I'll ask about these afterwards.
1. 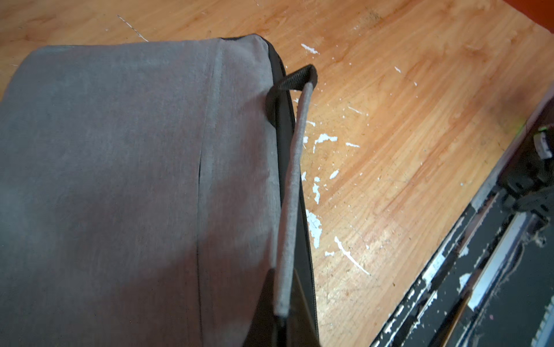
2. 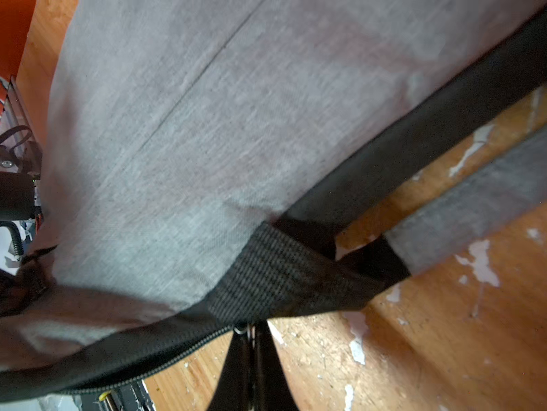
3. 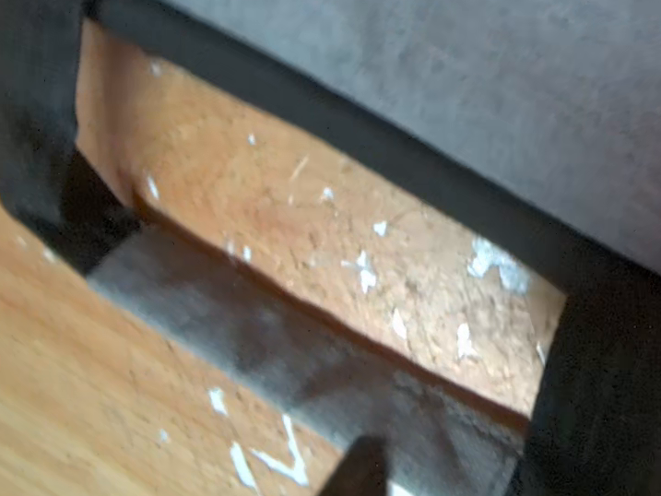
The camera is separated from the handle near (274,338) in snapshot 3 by 158 mm.
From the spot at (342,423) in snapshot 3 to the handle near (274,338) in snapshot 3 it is 24 mm.
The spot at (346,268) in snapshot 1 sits 214 mm from the camera.
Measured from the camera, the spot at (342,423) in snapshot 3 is 148 mm away.
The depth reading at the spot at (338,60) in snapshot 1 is 300 mm.
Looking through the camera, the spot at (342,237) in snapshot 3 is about 152 mm away.
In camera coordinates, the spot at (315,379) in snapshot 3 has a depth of 152 mm.
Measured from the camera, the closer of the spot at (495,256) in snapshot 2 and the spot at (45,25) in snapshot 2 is the spot at (495,256) in snapshot 2.
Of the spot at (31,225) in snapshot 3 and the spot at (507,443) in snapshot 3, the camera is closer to the spot at (507,443) in snapshot 3.
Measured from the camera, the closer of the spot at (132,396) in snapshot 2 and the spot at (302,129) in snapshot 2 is the spot at (302,129) in snapshot 2.
